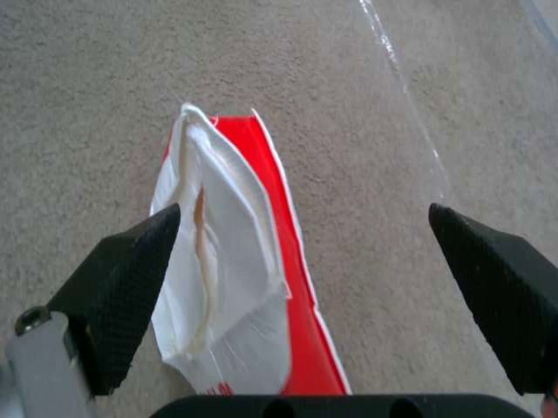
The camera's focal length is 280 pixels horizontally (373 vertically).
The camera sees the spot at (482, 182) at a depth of 0.275 meters.
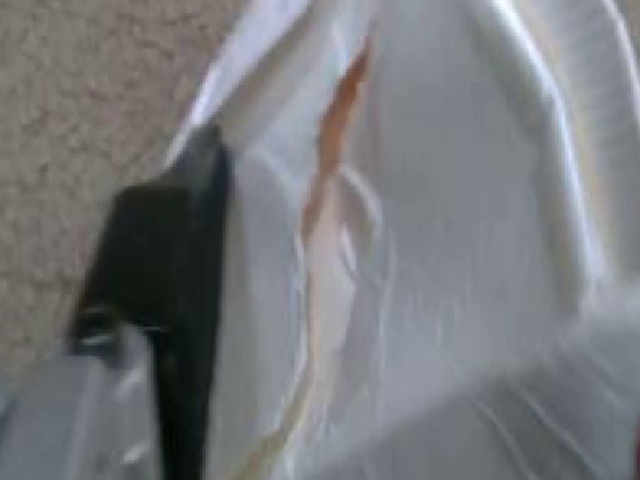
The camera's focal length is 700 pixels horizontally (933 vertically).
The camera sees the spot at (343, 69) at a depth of 0.141 meters.
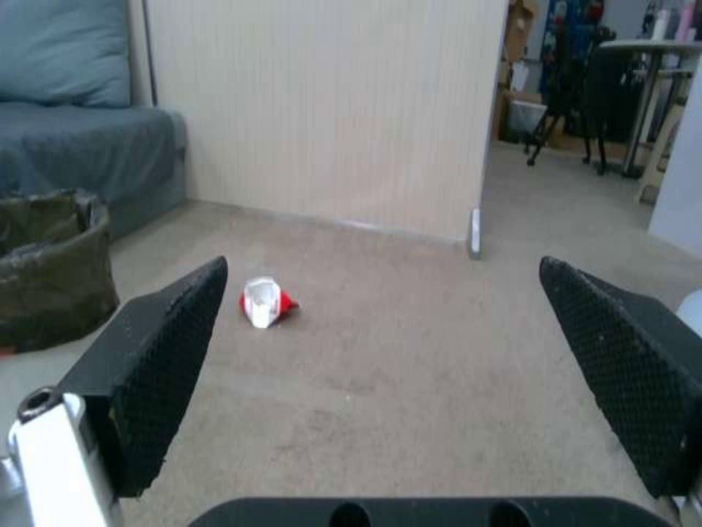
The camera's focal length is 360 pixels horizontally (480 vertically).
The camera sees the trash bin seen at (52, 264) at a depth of 0.472 meters.
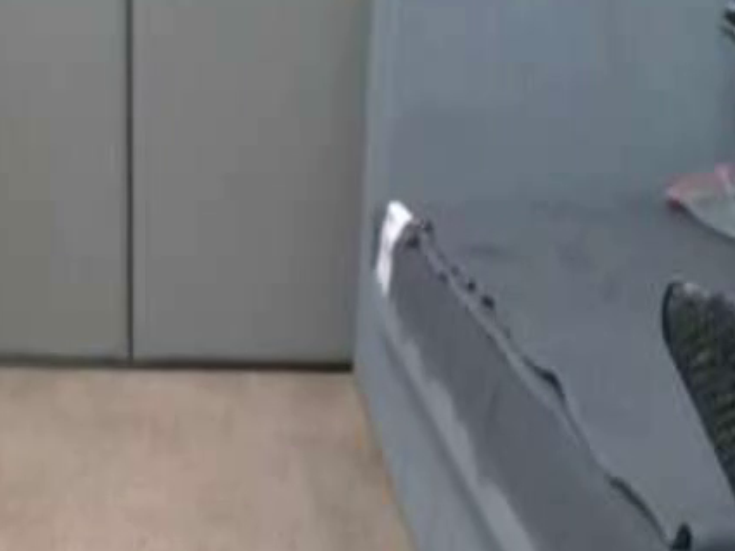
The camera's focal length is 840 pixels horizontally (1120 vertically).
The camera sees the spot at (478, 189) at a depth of 1.230 meters.
